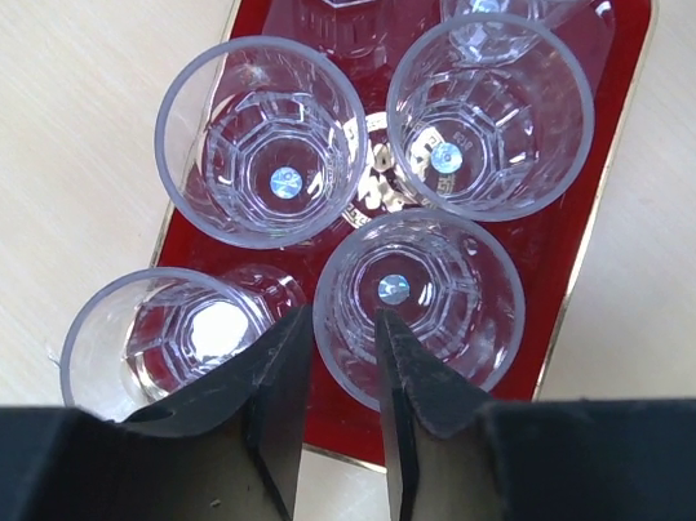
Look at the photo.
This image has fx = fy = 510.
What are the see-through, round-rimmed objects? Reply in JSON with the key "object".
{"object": "clear cups"}

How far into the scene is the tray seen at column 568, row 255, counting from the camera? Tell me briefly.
21 centimetres, roughly.

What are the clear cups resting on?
A red tray

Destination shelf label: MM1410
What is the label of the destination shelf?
The destination shelf label is MM1410.

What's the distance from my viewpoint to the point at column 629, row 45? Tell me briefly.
Estimated at 21 centimetres.

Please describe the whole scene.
Several clear cups are gathered on a red tray with a gold-coloured edge, which lies on a pale surface. Some of the cups have small shiny round stickers visible at the bottom. The dark fingers of a gripper reach in from the lower edge of the view.

